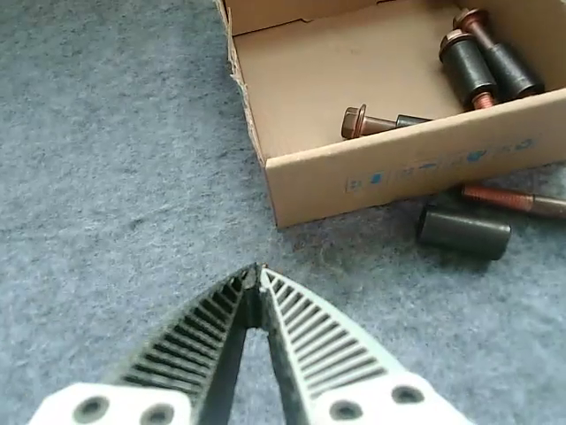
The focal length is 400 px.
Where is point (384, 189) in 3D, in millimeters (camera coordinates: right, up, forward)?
(46, 10, 180)

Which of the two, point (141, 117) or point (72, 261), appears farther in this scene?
point (141, 117)

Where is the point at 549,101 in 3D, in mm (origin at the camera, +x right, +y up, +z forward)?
(101, 42, 151)

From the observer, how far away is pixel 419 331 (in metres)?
0.163

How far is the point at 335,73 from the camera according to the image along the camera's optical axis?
0.239 meters

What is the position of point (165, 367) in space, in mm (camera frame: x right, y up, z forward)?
(-25, -34, 87)

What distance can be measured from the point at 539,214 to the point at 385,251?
0.069 metres

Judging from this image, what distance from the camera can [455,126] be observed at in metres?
0.151

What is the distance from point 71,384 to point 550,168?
23.9cm

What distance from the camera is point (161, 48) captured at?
0.272 m

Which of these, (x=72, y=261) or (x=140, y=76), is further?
(x=140, y=76)

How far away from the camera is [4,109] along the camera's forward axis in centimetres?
25.8

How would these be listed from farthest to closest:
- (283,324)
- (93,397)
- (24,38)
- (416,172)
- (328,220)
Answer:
1. (24,38)
2. (328,220)
3. (416,172)
4. (283,324)
5. (93,397)

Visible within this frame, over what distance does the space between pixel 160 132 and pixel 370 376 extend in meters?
0.193

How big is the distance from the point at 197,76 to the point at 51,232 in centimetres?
12.6

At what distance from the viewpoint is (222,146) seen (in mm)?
223

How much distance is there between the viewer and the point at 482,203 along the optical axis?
0.608 feet

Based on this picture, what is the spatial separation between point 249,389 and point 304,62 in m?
0.186

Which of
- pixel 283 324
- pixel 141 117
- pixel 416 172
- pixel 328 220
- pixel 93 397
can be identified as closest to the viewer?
pixel 93 397

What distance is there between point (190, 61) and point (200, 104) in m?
0.041

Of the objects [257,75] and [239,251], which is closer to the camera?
[239,251]

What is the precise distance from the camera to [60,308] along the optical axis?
18.5 centimetres

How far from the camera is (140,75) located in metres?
0.260
